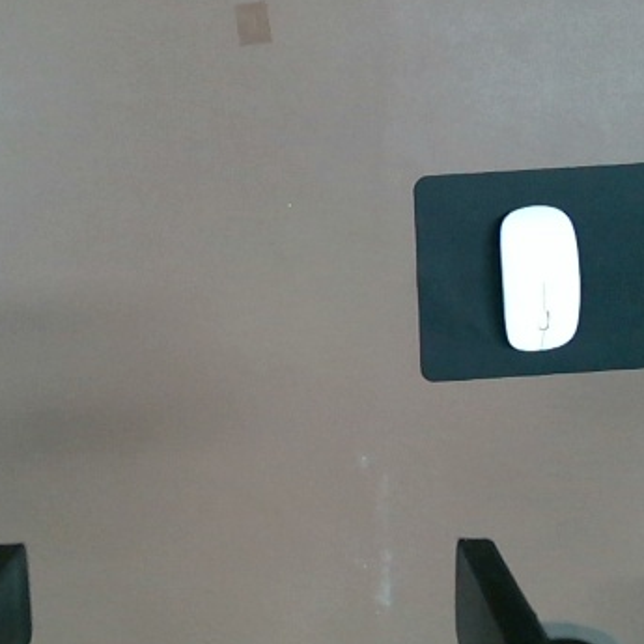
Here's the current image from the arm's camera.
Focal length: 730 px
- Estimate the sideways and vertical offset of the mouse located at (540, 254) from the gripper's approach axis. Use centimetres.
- Move the gripper 19.7 cm right and 4.8 cm up.
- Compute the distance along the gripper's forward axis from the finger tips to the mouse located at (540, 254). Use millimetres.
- Roughly 387 mm ahead of the tips.
